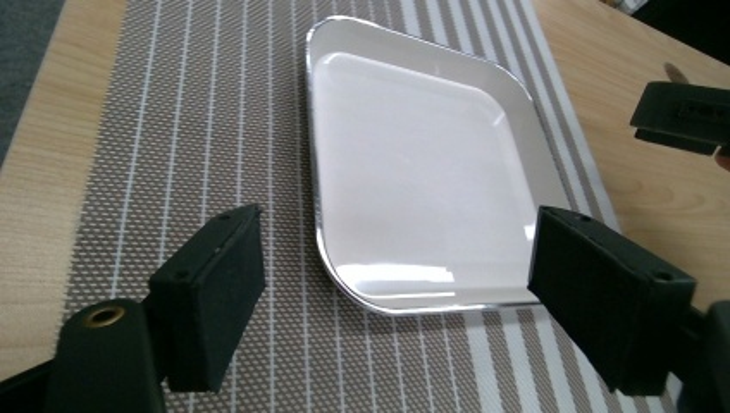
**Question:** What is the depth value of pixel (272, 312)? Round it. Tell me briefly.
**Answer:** The estimated depth of pixel (272, 312) from the camera is 14 cm.

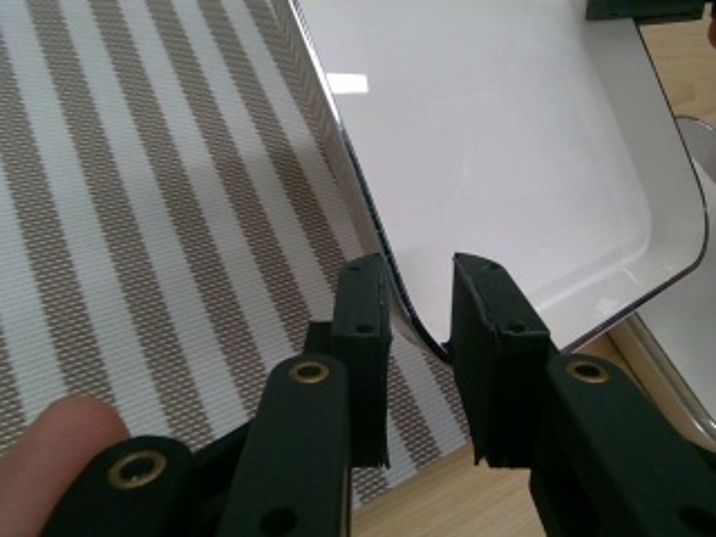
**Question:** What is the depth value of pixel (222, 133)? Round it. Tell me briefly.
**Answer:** The estimated depth of pixel (222, 133) from the camera is 20 cm.

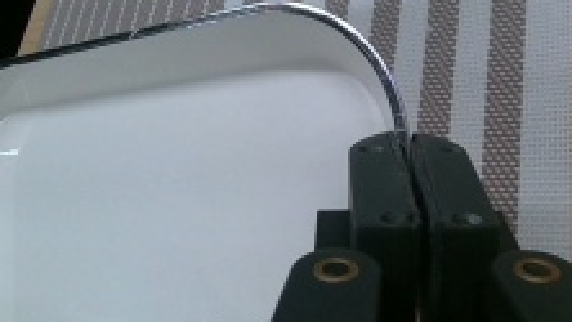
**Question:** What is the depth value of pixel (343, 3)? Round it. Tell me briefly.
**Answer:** The estimated depth of pixel (343, 3) from the camera is 22 cm.

